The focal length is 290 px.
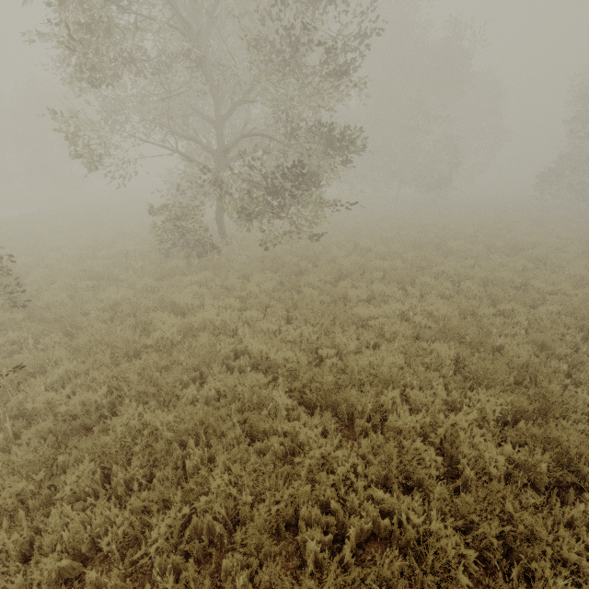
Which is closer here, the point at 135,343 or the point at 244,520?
the point at 244,520

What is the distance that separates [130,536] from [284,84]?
10880 millimetres

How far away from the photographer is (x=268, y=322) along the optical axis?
7.34 meters

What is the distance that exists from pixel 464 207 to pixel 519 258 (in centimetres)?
1626

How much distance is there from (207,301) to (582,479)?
7.83 meters

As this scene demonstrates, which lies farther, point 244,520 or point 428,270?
point 428,270

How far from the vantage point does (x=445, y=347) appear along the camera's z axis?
5781 millimetres

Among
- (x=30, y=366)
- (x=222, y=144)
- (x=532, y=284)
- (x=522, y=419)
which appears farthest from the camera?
(x=222, y=144)

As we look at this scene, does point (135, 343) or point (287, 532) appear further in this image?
point (135, 343)

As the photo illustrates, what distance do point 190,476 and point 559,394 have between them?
5739 mm

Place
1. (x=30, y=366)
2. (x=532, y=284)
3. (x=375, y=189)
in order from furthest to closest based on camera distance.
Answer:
1. (x=375, y=189)
2. (x=532, y=284)
3. (x=30, y=366)

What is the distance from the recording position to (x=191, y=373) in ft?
18.6

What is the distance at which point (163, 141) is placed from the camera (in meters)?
12.5

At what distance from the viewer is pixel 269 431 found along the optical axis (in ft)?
14.9

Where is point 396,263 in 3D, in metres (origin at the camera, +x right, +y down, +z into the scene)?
(4.14, -1.25, 11.98)

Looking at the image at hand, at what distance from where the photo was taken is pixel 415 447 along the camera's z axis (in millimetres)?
3949

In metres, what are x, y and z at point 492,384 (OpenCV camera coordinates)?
(3.56, 1.61, 5.29)

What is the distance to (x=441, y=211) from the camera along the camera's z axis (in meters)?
23.1

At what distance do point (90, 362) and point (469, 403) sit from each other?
264 inches

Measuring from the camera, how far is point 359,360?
5.66m

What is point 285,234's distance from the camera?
9148 millimetres

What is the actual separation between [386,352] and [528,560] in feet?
12.1
